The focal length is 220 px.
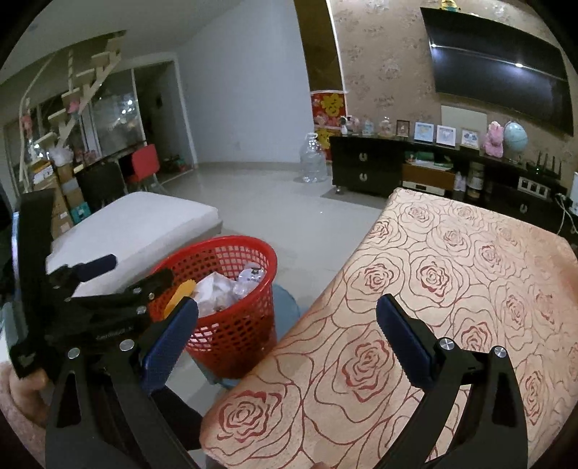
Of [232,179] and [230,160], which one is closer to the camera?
[232,179]

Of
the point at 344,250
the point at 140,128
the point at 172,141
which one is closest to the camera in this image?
the point at 344,250

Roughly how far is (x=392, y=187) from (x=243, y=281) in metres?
1.332

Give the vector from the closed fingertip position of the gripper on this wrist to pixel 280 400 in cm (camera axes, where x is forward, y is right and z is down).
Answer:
(6.0, -0.8, 13.4)

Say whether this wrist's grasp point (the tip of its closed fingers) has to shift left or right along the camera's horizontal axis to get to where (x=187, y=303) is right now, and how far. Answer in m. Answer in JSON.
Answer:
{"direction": "left", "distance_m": 0.050}

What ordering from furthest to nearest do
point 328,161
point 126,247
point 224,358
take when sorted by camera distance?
1. point 328,161
2. point 126,247
3. point 224,358

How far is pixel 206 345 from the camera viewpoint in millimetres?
242

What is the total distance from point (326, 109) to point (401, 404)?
2.028 metres

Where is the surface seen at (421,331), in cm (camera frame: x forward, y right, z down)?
(7.5, 5.6, 3.9)

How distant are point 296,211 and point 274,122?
49.32 inches

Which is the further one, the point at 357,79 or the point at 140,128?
the point at 140,128

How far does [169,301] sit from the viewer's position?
31.8cm

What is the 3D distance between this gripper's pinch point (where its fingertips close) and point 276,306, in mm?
334

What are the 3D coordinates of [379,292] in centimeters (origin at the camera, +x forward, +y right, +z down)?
(29.8, 13.4, 8.0)

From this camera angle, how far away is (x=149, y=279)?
0.150 metres

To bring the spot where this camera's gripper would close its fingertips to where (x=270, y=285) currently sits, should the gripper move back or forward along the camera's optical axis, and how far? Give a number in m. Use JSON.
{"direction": "forward", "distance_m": 0.127}

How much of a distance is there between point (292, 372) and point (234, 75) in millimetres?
2868

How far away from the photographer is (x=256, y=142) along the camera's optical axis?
244.1cm

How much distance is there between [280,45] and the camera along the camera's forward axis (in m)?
1.570

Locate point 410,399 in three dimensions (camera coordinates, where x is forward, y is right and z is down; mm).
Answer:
(159, 129, 170)

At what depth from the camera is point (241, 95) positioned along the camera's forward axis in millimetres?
2188

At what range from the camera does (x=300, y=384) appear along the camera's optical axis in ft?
0.665

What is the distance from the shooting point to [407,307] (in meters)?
0.265

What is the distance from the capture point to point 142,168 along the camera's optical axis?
1896 mm

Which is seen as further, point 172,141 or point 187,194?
point 172,141

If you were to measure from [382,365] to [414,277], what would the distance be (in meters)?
0.162

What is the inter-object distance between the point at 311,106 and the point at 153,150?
1.726m
